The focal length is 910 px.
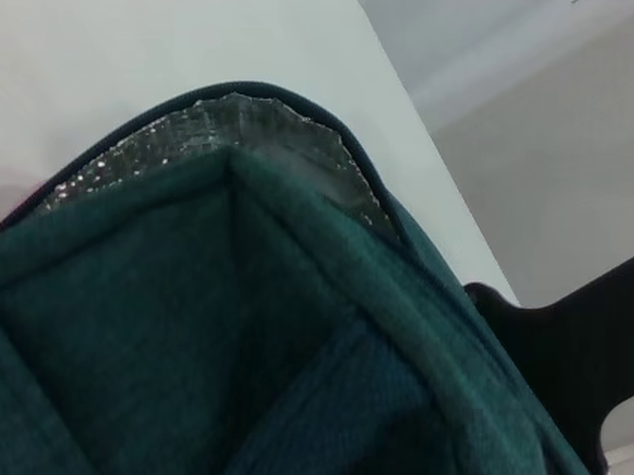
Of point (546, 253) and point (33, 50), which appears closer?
point (33, 50)

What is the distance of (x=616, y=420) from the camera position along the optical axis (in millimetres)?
1601

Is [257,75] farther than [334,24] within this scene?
No

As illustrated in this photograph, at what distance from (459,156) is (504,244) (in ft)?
0.57

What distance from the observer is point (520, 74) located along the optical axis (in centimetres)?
150.9

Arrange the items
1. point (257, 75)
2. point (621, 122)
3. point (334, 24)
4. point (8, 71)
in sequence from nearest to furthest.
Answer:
point (8, 71) → point (257, 75) → point (334, 24) → point (621, 122)

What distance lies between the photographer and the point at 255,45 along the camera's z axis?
2.077ft

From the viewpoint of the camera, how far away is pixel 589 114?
5.020 feet

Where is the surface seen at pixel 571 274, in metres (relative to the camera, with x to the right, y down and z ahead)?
(0.429, 0.063, 1.583)

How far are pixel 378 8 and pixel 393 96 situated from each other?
147 millimetres

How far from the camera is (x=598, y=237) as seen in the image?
1557mm

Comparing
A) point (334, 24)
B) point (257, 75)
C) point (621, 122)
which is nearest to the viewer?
point (257, 75)

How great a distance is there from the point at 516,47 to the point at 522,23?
0.364 ft

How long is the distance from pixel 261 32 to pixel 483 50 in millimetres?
680

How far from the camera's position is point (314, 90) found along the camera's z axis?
680 mm

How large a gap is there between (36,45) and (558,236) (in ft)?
4.18

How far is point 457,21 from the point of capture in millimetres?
1089

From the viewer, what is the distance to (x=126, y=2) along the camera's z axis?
1.684ft

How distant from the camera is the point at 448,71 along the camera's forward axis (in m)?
1.29

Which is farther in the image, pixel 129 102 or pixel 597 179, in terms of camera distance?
pixel 597 179

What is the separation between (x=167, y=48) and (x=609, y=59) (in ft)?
3.74

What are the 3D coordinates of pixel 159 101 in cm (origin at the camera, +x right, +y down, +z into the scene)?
(-8.6, -7.5, 49.3)

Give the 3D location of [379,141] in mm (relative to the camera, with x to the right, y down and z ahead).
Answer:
(51, -79, 750)
